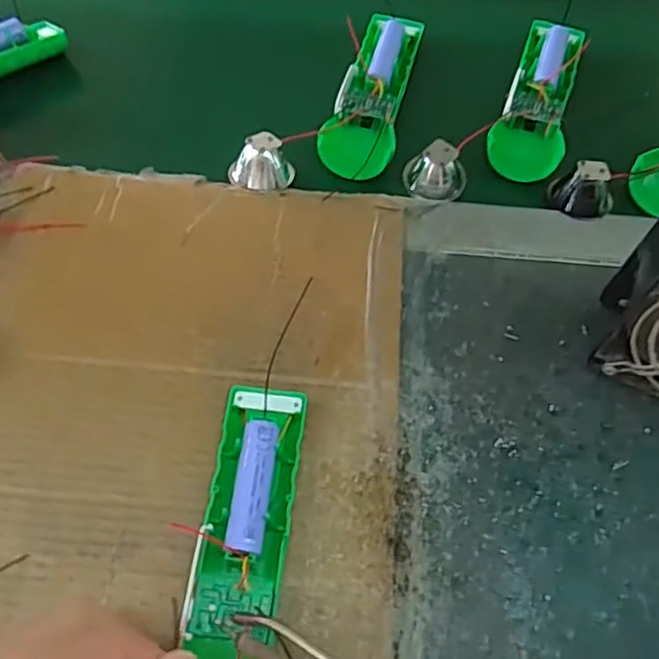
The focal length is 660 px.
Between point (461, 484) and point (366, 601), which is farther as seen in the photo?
point (461, 484)

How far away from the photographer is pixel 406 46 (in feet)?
1.553

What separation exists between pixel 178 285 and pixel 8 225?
0.112 metres

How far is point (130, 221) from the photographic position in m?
0.412

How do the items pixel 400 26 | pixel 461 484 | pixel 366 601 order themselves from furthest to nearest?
pixel 400 26
pixel 461 484
pixel 366 601

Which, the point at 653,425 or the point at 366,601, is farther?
the point at 653,425

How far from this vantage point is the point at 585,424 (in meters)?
0.373

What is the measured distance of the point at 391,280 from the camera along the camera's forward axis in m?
0.403

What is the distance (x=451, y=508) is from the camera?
1.158ft

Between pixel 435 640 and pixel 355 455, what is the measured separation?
9.8cm

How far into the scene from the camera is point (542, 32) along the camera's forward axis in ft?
1.538

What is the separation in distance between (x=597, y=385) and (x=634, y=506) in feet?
0.226

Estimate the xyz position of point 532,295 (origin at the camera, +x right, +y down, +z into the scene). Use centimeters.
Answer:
(12.5, -2.1, 40.6)

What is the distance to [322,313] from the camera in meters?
0.394

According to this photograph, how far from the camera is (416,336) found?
0.394 meters

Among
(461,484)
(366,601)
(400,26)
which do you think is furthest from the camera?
(400,26)

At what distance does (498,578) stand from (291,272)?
0.677 feet

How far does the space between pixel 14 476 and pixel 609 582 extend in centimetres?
31.2

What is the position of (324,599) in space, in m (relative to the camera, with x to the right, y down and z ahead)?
(-0.003, 0.133, 0.326)

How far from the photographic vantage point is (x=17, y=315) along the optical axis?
1.259 ft

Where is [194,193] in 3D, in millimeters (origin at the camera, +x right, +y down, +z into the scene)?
(-85, -86, 419)

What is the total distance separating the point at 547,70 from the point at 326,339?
0.799 ft
